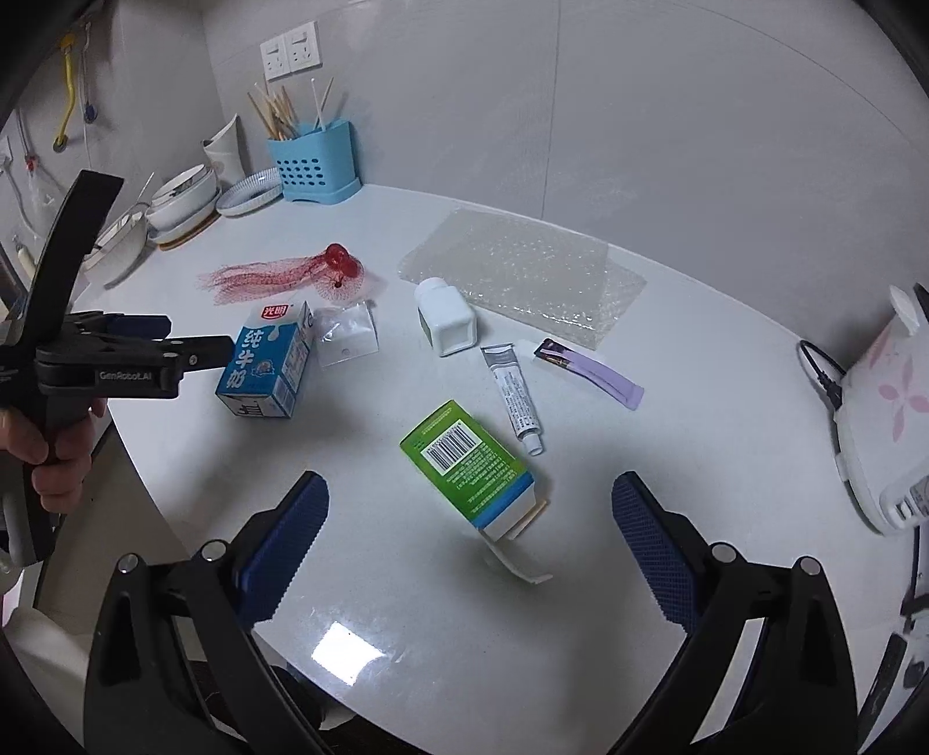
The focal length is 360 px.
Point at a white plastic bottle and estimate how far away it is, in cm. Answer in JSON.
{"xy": [446, 318], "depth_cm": 29.2}
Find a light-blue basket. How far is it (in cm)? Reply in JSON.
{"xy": [314, 164], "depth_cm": 45.7}
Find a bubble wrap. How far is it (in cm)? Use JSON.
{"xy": [550, 279], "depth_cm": 37.9}
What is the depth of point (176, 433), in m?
0.274
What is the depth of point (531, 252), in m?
0.408
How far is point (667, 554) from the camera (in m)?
0.071
